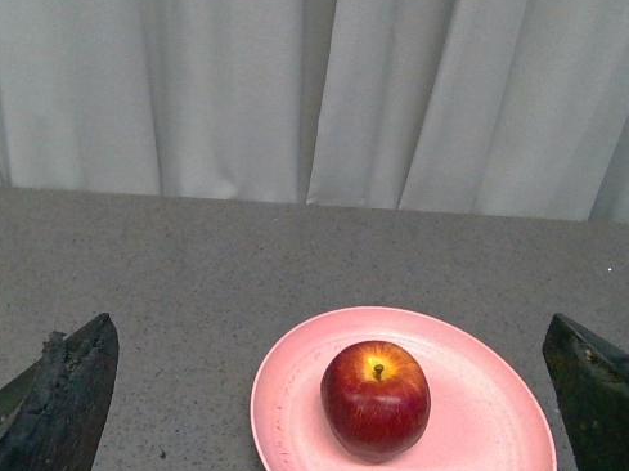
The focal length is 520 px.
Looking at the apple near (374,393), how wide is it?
75 millimetres or so.
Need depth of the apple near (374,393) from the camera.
Around 347 millimetres.
